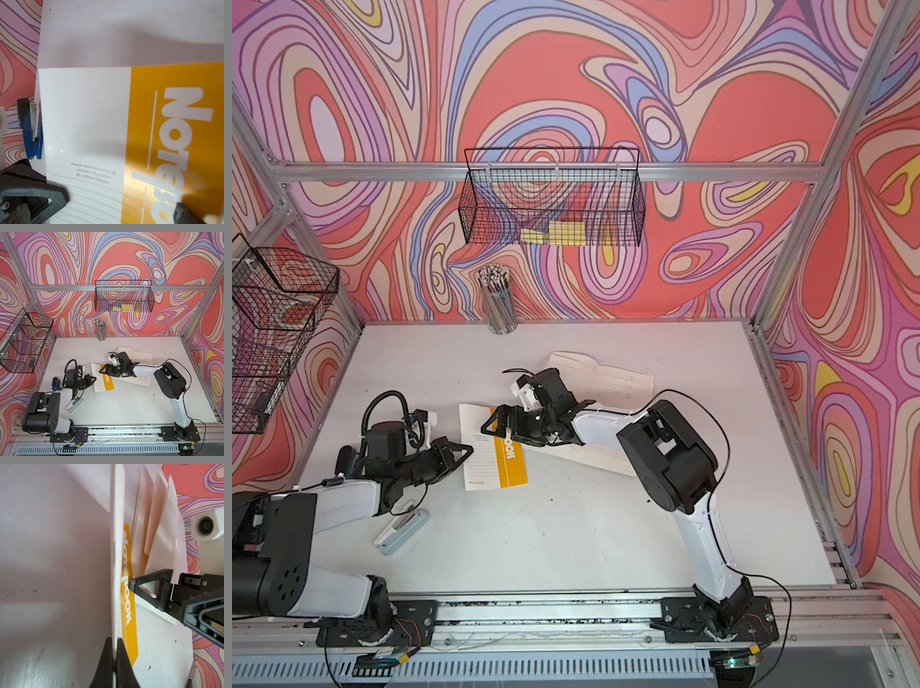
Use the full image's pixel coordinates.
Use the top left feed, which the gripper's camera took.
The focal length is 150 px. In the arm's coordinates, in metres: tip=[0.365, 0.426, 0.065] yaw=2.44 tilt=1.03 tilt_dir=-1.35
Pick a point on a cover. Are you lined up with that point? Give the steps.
Cover: at (85, 120)
Spot straight below the gripper: (144, 198)
Offset right in the image ≈ -0.027 m
Offset up in the image ≈ 0.057 m
Image right, in the arm's axes = (cos(yaw), sin(yaw)) = (cos(2.44), sin(2.44)) = (-0.764, 0.645)
Image up, in the arm's axes = (-sin(yaw), cos(yaw)) = (-0.645, -0.764)
Move = offset right · image right + offset up · image up = -0.027 · (-0.764, 0.645) + 0.057 · (-0.645, -0.764) = (-0.016, -0.061) m
Target = tip + move = (0.365, 0.426) + (-0.016, -0.061) = (0.349, 0.365) m
Distance to move = √((-0.016)² + (-0.061)²) = 0.063 m
Lined up (within 0.02 m)? 0.063 ≥ 0.02, so no
